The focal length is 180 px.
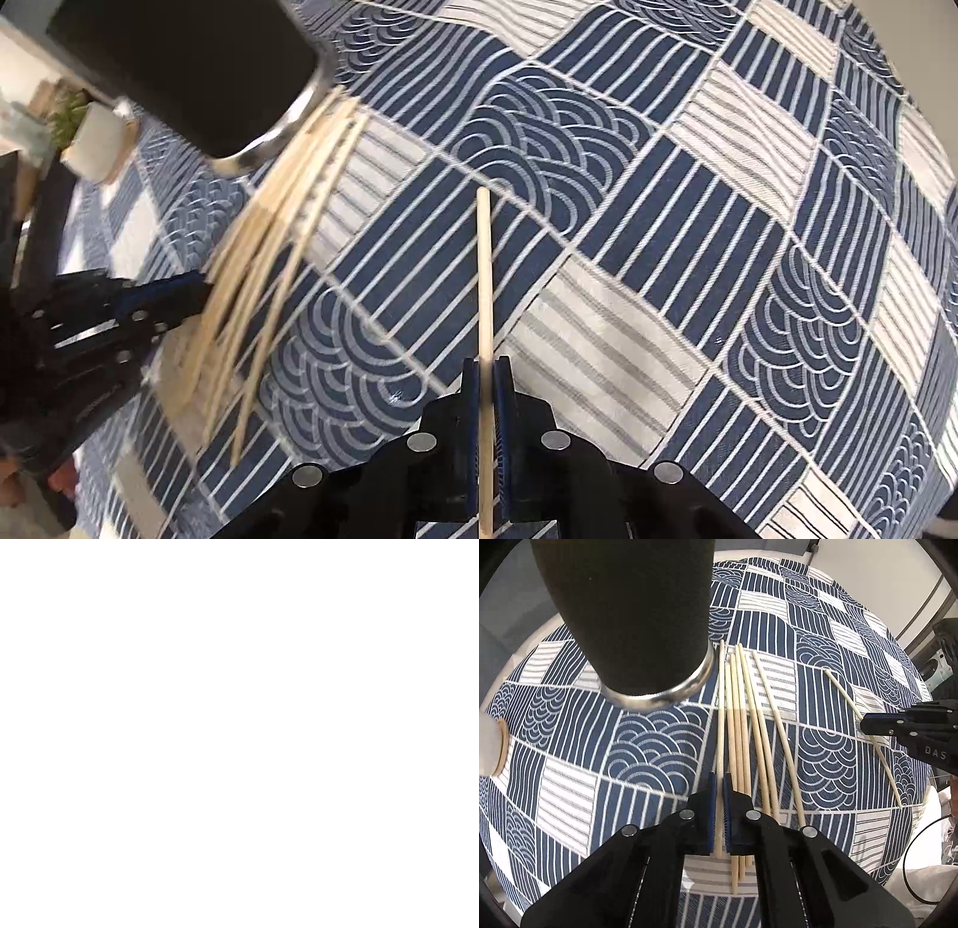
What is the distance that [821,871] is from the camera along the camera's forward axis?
43 mm

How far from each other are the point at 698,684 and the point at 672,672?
0.031 meters

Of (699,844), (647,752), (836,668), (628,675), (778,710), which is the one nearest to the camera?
(699,844)

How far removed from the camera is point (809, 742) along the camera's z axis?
148 millimetres

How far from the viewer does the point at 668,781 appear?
0.420ft

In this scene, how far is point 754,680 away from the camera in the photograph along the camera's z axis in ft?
0.530

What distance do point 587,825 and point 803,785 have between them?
0.593 feet

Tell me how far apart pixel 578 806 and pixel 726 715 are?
5.82 inches

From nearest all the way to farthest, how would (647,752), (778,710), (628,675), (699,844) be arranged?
1. (699,844)
2. (628,675)
3. (647,752)
4. (778,710)

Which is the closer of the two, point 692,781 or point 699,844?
point 699,844

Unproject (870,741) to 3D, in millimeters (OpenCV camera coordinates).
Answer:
(172, 9, 155)

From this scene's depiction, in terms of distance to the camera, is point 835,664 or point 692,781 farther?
point 835,664

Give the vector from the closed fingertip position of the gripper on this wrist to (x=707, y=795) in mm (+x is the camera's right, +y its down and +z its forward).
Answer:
(-5, -1, -34)

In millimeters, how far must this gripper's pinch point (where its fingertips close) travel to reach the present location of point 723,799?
16

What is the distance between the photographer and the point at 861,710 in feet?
0.545

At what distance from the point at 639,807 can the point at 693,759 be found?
5.5 cm

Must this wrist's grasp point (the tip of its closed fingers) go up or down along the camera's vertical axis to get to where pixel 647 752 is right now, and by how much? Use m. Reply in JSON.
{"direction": "up", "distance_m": 0.021}

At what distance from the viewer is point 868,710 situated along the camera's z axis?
0.168 m

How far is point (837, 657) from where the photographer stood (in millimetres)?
191

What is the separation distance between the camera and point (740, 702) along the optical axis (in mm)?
153

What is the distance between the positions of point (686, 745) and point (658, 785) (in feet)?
0.123

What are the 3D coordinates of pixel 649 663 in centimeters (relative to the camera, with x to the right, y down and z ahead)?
(-4.4, -4.5, 10.6)

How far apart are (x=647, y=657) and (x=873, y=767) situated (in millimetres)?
234

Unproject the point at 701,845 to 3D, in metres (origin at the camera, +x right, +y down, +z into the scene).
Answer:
(-0.007, 0.047, 0.067)

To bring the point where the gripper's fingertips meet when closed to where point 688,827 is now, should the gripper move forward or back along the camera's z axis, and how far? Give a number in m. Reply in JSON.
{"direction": "back", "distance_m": 0.057}

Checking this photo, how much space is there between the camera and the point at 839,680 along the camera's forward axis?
176mm

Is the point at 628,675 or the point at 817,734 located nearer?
the point at 628,675
